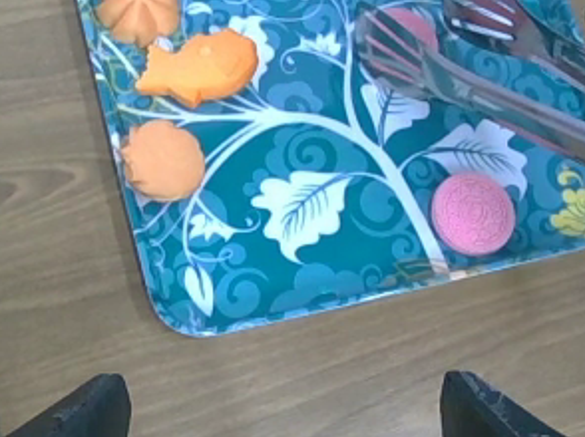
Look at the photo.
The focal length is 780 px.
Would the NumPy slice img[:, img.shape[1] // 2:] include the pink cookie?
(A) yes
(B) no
(A) yes
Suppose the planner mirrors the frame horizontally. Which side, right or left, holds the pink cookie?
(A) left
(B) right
(A) left
